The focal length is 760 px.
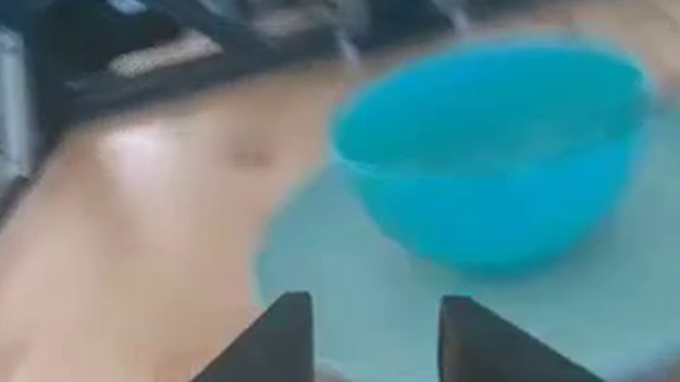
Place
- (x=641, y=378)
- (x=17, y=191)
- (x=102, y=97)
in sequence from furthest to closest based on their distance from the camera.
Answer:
(x=102, y=97) → (x=17, y=191) → (x=641, y=378)

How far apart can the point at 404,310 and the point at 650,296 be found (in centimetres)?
11.0

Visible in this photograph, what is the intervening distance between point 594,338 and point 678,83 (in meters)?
0.266

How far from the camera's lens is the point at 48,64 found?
0.779 meters

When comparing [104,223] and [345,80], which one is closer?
[104,223]

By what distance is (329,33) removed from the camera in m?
0.760

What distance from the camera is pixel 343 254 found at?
16.70 inches

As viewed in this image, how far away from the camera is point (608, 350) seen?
0.311m

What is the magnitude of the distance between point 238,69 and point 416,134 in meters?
0.379

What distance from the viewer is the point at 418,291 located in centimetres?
38.1

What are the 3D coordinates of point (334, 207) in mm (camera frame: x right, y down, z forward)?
(-4, 10, 459)

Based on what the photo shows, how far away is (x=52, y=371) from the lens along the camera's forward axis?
41.1 centimetres

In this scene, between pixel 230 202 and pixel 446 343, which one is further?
pixel 230 202

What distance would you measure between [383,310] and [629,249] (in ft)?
0.401

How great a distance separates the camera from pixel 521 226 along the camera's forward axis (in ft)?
1.055

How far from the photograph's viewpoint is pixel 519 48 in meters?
0.413

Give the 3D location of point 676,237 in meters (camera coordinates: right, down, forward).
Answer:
(0.158, 0.022, 0.364)

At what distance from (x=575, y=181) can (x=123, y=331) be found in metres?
0.261

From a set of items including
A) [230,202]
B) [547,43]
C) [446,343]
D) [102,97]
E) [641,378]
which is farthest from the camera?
[102,97]

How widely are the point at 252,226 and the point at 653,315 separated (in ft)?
0.859

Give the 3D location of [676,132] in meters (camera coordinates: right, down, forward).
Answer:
(0.180, -0.031, 0.416)

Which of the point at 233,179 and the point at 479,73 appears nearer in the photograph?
the point at 479,73

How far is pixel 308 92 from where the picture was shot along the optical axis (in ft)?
2.269
